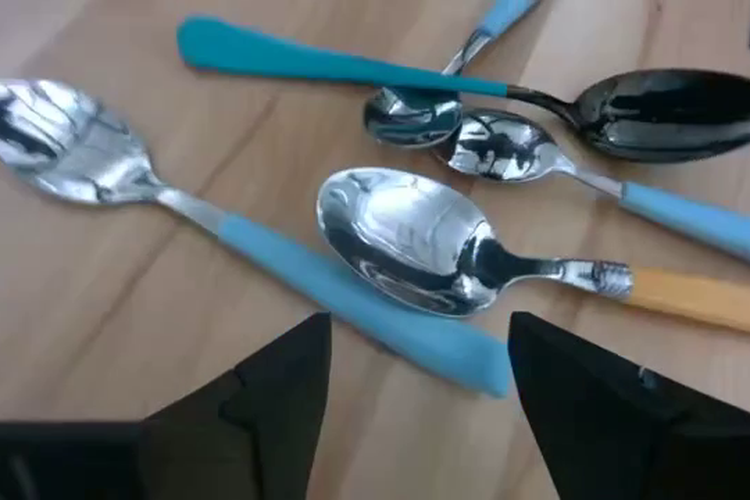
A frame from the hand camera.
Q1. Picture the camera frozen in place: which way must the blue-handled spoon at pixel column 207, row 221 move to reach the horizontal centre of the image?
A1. right

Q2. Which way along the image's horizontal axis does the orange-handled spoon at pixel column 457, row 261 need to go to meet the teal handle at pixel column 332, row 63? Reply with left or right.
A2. left

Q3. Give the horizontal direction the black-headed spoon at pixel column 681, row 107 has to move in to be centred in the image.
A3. left

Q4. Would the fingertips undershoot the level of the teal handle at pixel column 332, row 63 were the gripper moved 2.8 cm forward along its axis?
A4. yes

